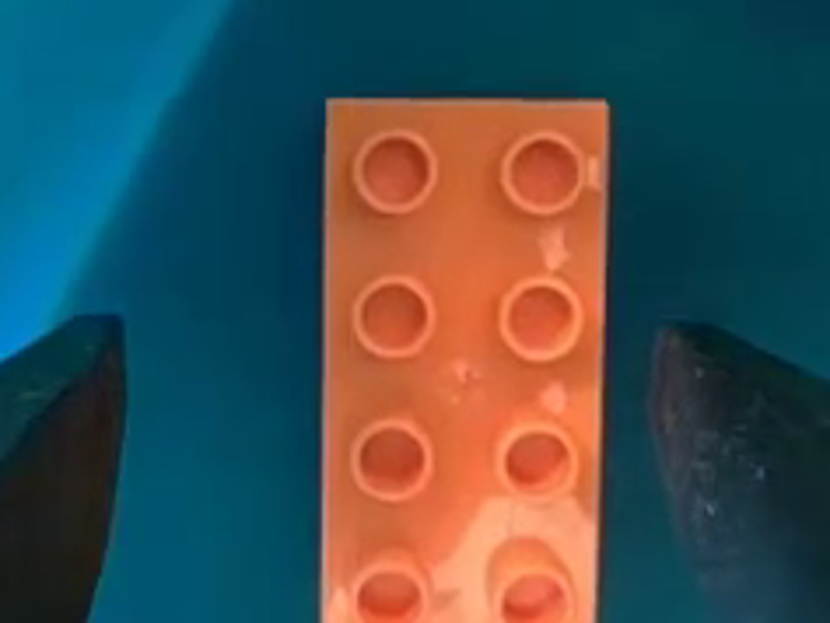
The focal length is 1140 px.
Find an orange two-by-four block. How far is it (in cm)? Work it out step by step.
Position in the image: (464, 215)
Opposite edges: (328, 375), (601, 378)
Size in the image = √((601 − 328)² + (378 − 375)²) = 273 px
True size ≈ 2.8 cm
Distance from the camera = focal length × true size / size in the image = 1140 × 2.8 / 273 = 11.7 cm
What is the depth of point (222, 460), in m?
0.153
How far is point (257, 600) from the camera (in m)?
0.154
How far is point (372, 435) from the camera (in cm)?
12.0
